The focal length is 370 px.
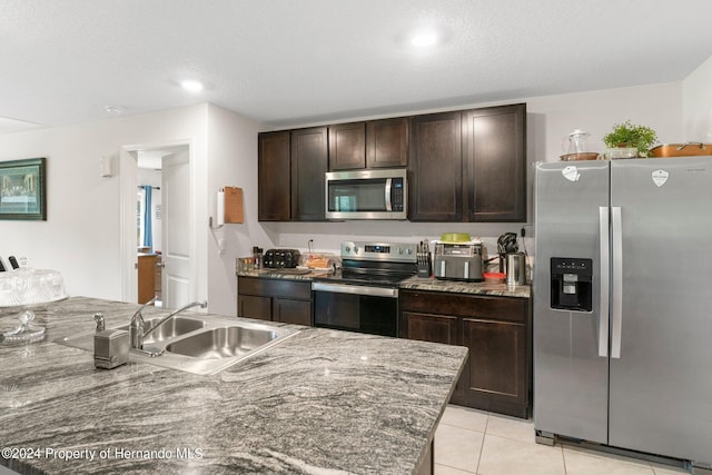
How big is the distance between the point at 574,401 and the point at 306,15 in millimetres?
2658

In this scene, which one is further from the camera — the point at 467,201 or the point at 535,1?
the point at 467,201

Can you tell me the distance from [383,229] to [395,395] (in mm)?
2606

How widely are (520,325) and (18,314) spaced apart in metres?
2.97

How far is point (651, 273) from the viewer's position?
208cm

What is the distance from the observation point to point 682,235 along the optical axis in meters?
2.02

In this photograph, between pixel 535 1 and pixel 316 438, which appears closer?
pixel 316 438

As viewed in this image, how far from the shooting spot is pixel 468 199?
3.00 meters

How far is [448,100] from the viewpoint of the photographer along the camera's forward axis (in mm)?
3139

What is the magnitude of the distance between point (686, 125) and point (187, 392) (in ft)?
11.5

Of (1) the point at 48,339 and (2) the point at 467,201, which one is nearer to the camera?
(1) the point at 48,339

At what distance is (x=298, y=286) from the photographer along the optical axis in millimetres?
3266

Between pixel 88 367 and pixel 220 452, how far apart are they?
0.77 m

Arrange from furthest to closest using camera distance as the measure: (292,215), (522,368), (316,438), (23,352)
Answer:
1. (292,215)
2. (522,368)
3. (23,352)
4. (316,438)

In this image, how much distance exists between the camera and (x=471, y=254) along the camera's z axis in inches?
113

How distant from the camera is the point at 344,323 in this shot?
3068mm

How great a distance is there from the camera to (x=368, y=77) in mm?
2646

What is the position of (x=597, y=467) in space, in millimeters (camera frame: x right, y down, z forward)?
(1368, 1302, 2104)

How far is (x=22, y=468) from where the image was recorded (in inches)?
30.6

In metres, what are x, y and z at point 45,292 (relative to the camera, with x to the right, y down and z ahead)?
(-1.35, 0.24, 1.62)

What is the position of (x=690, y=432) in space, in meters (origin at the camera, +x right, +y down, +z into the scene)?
(1.82, 1.06, 2.03)

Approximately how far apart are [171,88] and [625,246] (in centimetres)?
327

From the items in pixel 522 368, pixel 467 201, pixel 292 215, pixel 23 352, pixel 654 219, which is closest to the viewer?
pixel 23 352
